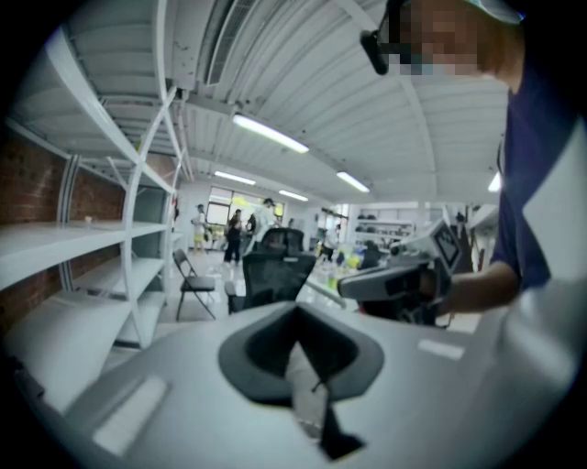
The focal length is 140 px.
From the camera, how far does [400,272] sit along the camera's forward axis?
0.454 ft

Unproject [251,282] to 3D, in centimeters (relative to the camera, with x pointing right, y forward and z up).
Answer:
(-26.0, 78.3, -28.9)

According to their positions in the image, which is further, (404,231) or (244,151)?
(404,231)

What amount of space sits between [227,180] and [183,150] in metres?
3.325

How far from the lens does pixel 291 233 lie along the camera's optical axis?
0.842 m

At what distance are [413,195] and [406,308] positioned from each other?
4.657 m

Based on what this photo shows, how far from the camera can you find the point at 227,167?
3.237 meters

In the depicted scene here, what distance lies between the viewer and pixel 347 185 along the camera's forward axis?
13.154 ft

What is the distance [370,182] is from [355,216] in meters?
1.230

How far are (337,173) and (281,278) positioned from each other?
8.465ft

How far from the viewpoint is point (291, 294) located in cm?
98.6

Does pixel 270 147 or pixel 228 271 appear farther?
pixel 228 271

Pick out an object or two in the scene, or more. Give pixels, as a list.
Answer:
- garment (303, 384)

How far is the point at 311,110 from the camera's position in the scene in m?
1.549

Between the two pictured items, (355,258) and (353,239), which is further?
(353,239)

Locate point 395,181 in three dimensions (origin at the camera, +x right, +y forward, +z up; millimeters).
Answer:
(2564, 2941, 1351)

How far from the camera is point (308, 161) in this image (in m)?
3.015

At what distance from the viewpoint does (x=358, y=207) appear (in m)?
4.202
